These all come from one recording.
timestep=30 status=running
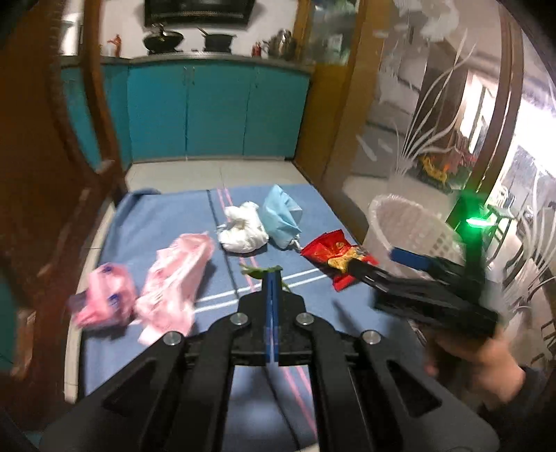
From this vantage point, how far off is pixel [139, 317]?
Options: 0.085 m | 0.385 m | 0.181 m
0.181 m
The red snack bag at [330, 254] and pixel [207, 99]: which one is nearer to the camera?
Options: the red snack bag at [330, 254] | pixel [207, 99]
the red snack bag at [330, 254]
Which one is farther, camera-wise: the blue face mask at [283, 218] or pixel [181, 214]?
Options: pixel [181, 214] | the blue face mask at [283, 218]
pixel [181, 214]
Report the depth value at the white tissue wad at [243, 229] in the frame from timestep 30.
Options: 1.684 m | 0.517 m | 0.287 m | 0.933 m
0.287 m
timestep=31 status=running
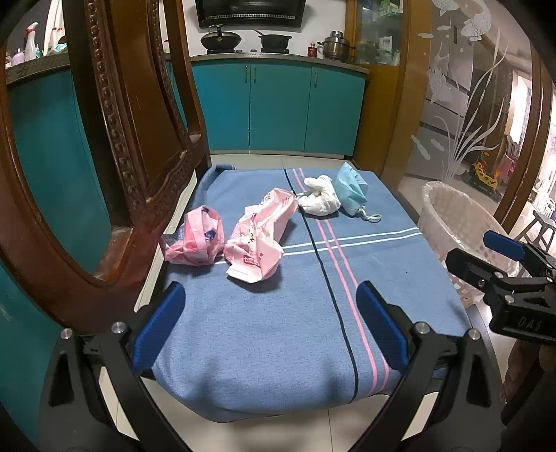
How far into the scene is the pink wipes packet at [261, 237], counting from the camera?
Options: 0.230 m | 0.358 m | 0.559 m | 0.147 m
0.230 m
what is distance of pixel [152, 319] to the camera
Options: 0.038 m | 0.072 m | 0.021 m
0.072 m
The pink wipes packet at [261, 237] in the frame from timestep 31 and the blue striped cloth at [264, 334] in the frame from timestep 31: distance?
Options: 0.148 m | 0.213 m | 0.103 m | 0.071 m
0.103 m
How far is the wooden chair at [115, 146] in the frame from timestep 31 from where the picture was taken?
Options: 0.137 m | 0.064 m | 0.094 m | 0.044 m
0.137 m
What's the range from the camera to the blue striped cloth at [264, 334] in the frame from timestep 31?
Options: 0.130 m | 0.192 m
0.192 m
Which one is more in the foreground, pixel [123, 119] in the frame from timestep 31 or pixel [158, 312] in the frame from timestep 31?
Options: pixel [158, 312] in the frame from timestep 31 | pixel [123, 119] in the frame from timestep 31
pixel [158, 312] in the frame from timestep 31
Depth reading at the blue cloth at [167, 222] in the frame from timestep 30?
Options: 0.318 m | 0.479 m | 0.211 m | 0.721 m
0.318 m
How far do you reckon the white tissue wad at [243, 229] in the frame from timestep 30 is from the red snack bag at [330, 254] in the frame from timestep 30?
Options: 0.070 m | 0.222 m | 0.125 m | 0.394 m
0.125 m
